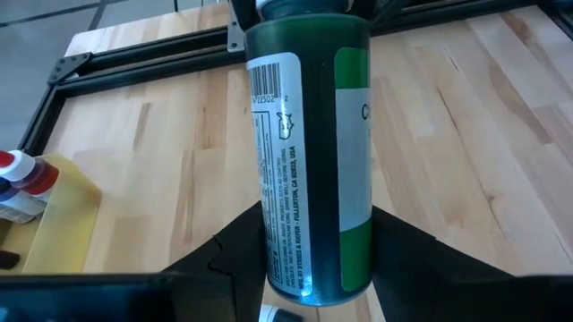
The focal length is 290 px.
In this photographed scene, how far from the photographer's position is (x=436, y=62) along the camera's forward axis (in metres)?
0.377

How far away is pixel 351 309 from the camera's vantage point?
0.814ft

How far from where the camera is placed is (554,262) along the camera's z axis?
0.241 metres

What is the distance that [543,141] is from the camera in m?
0.297

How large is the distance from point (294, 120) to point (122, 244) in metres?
0.321

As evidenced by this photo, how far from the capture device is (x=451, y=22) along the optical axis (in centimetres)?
41.0

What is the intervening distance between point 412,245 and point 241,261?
1.63 inches

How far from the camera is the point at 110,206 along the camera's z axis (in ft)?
1.124

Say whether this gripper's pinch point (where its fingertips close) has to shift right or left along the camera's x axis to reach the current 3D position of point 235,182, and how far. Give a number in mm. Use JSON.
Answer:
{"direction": "left", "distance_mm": 71}

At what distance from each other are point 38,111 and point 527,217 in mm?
633

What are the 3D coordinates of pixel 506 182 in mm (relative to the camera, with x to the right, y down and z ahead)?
(213, 19, 282)

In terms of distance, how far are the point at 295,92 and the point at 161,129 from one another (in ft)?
1.218

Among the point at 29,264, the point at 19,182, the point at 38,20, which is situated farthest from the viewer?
the point at 38,20

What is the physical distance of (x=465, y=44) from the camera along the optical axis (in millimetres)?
385

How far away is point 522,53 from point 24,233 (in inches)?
25.42

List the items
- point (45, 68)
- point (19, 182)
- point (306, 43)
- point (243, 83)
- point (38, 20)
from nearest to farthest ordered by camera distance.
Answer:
1. point (306, 43)
2. point (19, 182)
3. point (243, 83)
4. point (45, 68)
5. point (38, 20)

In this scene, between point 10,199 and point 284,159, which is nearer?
point 284,159

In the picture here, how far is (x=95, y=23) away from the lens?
225.8 cm

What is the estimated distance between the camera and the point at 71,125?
427 mm

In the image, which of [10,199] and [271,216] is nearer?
[271,216]

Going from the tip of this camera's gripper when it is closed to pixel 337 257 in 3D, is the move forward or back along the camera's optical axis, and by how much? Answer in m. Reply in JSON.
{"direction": "back", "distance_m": 0.032}

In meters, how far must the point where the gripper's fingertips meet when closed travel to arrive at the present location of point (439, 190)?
0.228

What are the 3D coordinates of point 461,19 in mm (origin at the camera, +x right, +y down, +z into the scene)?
(247, -207, 411)

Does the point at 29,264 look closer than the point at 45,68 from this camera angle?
Yes

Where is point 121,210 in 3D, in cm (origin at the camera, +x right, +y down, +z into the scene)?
(-19.7, 5.5, 33.7)

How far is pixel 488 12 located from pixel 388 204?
0.335 m

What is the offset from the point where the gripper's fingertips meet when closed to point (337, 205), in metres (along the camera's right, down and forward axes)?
(0.002, -0.008, -0.035)
